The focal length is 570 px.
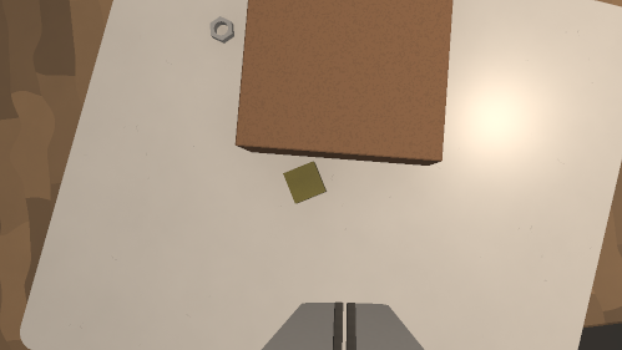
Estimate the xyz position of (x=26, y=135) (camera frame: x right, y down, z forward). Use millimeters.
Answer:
(-215, -30, 440)

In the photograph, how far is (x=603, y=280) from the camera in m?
0.41

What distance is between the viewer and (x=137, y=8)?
0.44 meters

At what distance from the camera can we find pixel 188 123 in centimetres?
43.0

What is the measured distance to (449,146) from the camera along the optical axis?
417mm

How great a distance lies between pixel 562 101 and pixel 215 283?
29.3 cm

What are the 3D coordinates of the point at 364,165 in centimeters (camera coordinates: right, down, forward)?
(4.0, -0.8, 42.1)

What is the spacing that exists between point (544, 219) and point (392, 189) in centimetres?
11.5

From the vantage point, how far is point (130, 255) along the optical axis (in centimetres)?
43.0

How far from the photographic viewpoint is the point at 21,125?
0.44 meters

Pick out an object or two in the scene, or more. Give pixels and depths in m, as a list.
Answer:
- nut [217, 25]: 0.428 m
- box [348, 49]: 0.361 m
- block [304, 182]: 0.400 m

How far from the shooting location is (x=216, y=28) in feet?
1.41

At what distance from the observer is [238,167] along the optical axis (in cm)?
42.7
